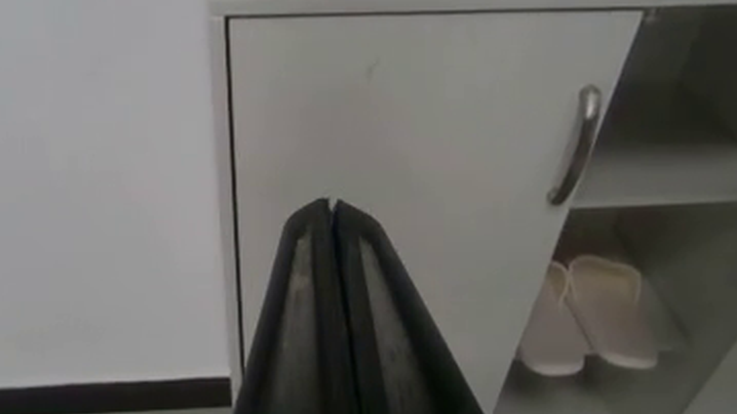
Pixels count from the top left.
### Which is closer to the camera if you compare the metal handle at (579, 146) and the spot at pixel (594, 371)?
metal handle at (579, 146)

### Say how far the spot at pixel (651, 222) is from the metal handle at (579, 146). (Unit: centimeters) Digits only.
41.2

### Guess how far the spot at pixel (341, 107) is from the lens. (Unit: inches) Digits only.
15.1

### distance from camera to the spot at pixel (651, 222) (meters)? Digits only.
0.794

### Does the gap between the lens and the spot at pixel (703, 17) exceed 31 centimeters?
Yes.

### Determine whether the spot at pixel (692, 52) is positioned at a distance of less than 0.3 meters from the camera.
No.

